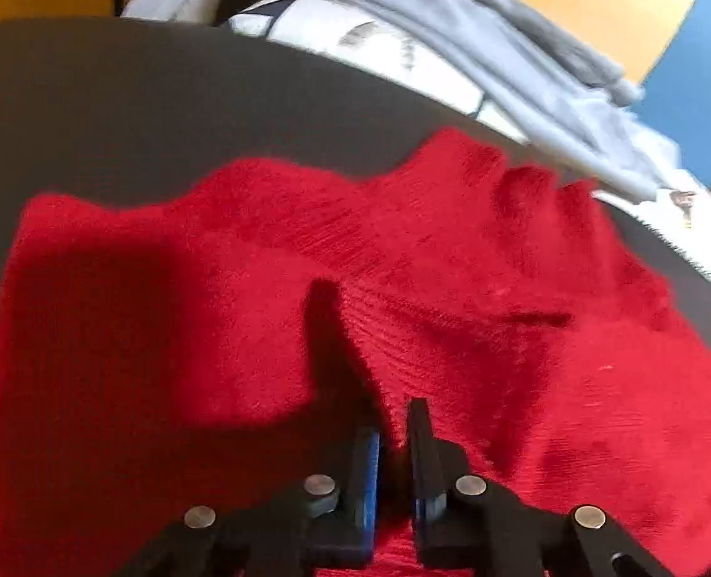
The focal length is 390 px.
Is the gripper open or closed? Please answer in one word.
Open
Is the camera more than 40 cm away from the black table at (108, 117)? Yes or no?
no
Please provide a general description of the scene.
A bright knitted textile lies in loose folds on a dark surface, with the gripper positioned over it at the bottom of the view. Further back, pale grey and white fabrics are gathered near the edge of the surface. Patches of orange-yellow and blue are visible in the upper right corner.
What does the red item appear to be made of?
It appears to be made of soft knitted fabric.
Depth-wise, the point at (486, 31) or the red knit sweater at (517, 307): which comes first?
the red knit sweater
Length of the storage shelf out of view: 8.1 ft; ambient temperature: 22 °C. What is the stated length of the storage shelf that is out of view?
The stated length of the storage shelf is 8.1 ft.
